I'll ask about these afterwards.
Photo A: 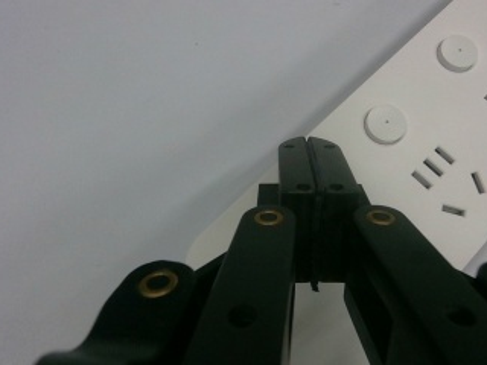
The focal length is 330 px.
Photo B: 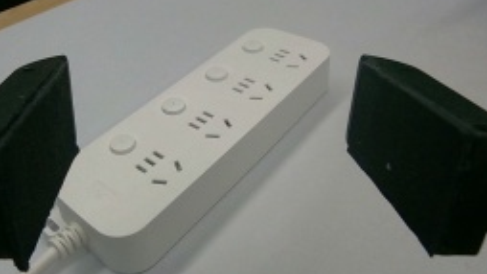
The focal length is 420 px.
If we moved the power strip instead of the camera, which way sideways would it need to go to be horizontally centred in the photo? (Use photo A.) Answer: Left
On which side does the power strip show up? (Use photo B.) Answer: Left
